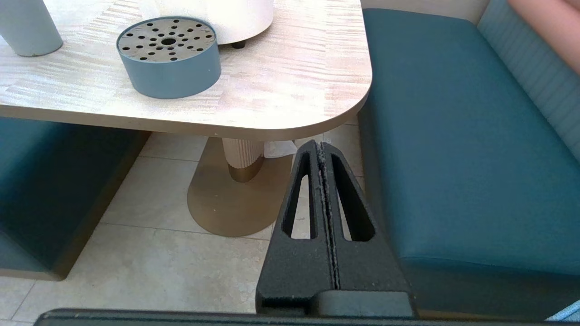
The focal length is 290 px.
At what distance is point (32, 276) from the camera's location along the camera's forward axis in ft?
3.000

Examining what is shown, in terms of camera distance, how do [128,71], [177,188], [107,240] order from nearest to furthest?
1. [128,71]
2. [107,240]
3. [177,188]

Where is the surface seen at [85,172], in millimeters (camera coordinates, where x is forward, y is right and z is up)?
(939, -669, -25)

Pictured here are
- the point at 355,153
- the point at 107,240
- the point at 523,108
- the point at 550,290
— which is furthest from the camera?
the point at 355,153

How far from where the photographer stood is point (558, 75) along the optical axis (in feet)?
2.864

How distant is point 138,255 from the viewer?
3.301 ft

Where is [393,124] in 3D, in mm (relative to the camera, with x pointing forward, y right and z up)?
(826, 289, 115)

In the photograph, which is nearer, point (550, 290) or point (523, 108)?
point (550, 290)

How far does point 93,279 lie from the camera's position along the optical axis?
0.949 meters

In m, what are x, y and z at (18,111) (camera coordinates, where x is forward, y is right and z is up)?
(0.351, -0.331, 0.065)

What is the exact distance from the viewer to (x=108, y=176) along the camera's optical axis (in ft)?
3.536

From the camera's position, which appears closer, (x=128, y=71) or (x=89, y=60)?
(x=128, y=71)

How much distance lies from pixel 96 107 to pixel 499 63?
1.275 meters

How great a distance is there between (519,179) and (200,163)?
3.669 feet

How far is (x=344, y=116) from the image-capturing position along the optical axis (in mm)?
368

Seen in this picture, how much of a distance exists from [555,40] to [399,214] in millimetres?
716

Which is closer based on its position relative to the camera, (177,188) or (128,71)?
(128,71)

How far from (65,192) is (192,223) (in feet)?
1.335

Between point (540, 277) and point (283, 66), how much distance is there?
66.0 cm

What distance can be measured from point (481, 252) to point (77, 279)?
1.165m

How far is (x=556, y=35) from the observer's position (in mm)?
823

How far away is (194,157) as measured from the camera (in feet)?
4.273

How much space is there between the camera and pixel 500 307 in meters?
0.722
